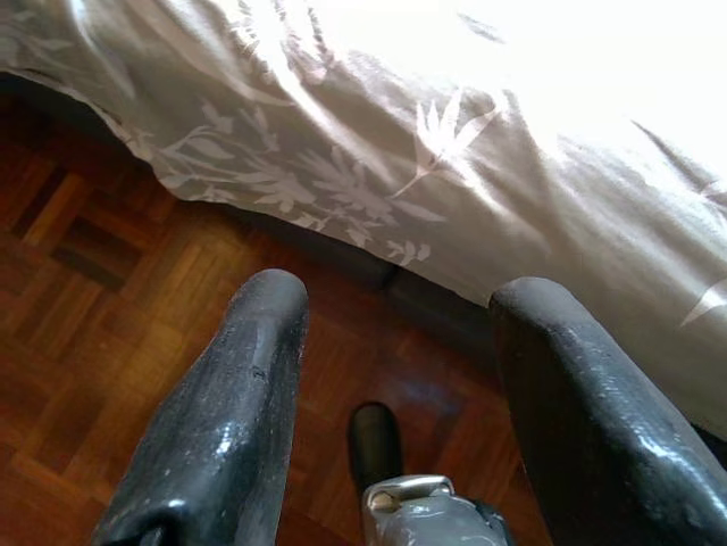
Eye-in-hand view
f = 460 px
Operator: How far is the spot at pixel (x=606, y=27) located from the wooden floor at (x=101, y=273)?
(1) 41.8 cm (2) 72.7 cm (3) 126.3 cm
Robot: (2)
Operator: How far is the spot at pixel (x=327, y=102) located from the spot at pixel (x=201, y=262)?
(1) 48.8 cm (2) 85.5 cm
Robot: (1)
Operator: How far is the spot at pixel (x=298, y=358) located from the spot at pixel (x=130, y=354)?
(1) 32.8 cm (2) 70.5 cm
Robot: (2)
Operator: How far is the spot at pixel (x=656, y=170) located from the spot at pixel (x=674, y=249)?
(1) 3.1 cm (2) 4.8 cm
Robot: (2)
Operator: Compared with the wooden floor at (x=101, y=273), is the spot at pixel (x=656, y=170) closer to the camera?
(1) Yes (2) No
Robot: (1)
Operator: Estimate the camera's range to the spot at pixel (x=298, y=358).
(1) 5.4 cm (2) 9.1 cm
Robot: (2)
